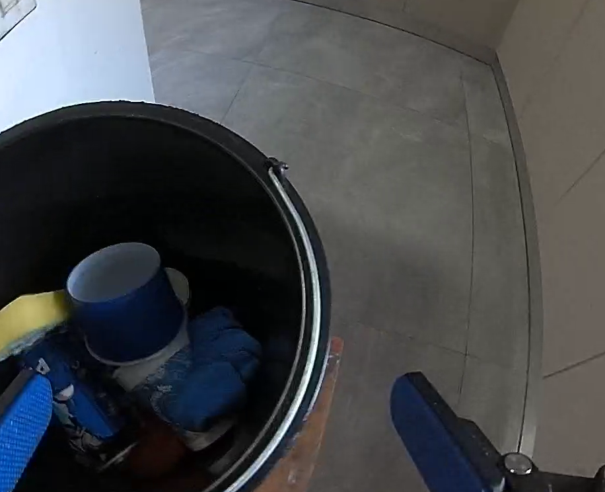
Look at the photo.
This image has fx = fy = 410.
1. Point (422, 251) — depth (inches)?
Approximately 39.0 in.
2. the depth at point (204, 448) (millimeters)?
Approximately 224 mm.
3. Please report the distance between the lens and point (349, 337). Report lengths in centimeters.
Approximately 85.1 cm.
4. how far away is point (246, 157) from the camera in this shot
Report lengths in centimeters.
Approximately 19.6 cm.
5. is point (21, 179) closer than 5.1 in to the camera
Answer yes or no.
No.
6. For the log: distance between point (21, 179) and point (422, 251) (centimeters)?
Approximately 92.1 cm.
